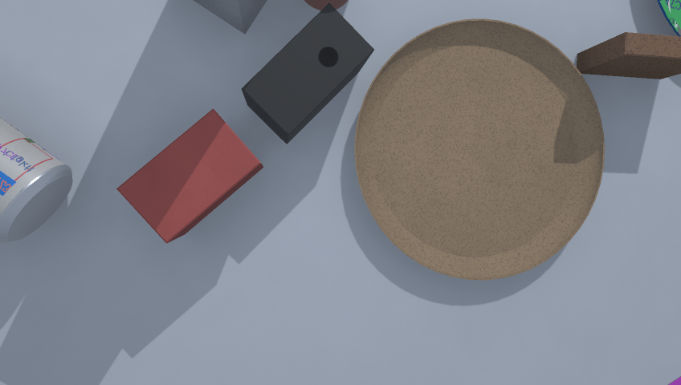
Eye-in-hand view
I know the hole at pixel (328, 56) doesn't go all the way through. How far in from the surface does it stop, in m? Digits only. 0.018
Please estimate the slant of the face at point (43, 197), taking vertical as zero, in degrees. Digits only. 0
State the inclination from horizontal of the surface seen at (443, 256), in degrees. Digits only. 26
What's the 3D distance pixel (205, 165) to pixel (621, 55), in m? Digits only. 0.250
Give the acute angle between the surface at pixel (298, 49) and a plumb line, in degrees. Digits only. 90
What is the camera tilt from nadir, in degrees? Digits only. 7
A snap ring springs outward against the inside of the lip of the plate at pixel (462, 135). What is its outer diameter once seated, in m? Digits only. 0.167
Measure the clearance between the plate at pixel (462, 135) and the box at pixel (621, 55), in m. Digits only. 0.006
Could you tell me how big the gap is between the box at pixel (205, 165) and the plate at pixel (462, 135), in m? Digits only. 0.057
